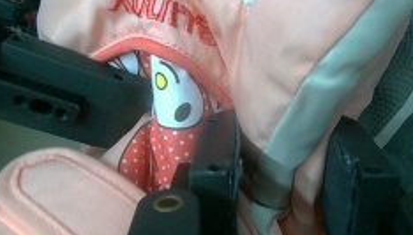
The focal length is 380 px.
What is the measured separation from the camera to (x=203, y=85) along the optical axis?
0.10 meters

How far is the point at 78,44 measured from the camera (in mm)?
110

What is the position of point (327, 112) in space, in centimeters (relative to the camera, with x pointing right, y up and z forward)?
(2.6, 0.1, 8.0)

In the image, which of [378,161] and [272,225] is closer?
[378,161]

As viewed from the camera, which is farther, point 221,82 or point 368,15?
point 221,82

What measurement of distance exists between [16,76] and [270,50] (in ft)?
0.21

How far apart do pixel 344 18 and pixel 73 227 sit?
7.1cm

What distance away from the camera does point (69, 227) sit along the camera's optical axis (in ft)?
0.28

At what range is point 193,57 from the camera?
0.10 m

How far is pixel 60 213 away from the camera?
8.7 cm

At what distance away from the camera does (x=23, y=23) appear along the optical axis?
0.431ft

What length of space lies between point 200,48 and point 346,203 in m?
0.05

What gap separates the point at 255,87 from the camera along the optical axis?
85 millimetres

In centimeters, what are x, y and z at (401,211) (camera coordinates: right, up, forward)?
(3.3, -1.6, 6.2)

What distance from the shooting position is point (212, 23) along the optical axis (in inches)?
3.69

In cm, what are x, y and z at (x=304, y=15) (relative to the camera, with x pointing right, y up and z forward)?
(1.9, 2.0, 7.4)

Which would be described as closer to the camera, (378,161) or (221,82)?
(378,161)

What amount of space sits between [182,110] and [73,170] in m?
0.03

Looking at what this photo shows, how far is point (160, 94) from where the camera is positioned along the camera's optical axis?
0.317 feet

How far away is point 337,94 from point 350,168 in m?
0.01
